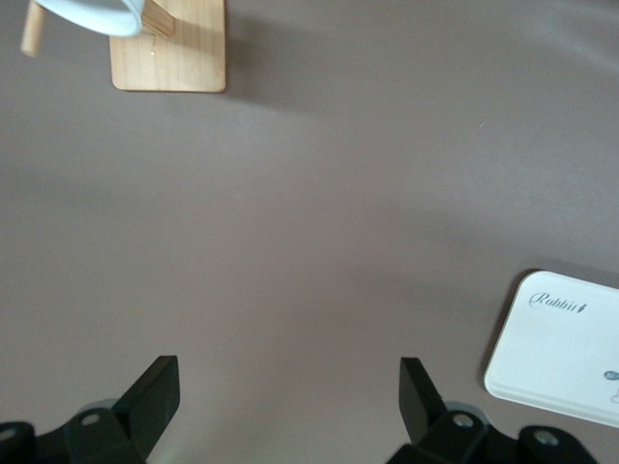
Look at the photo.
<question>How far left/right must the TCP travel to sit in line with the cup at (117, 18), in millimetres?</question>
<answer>143 to the left</answer>
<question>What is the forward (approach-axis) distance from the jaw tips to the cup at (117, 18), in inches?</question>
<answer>5.7</answer>
